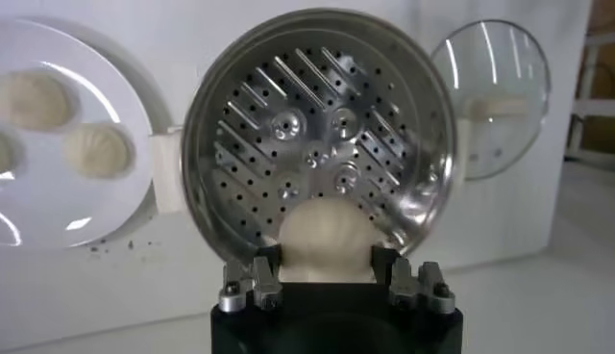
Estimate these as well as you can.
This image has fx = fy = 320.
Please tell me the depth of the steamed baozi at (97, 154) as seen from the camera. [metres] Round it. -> about 0.46 m
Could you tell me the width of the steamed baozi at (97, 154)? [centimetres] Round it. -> about 9 cm
